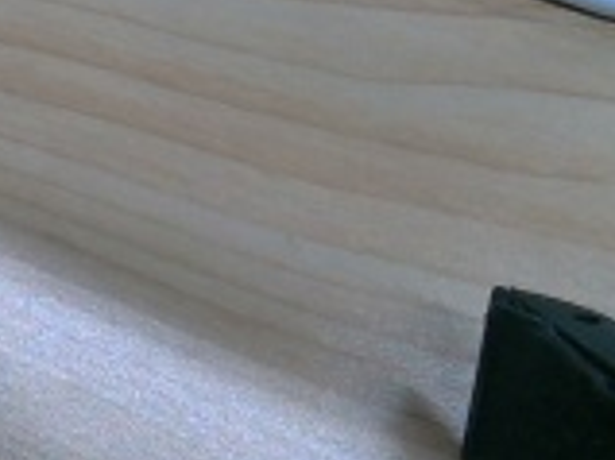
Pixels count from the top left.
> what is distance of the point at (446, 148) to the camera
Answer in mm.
That's 137 mm.
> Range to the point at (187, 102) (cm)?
13.3 cm or so.
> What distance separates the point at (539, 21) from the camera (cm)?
Roughly 15.7 cm from the viewpoint.
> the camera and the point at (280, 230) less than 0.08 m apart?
no
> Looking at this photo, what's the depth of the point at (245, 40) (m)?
I'd say 0.142 m.
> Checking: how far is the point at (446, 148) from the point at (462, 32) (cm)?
About 2.5 cm.
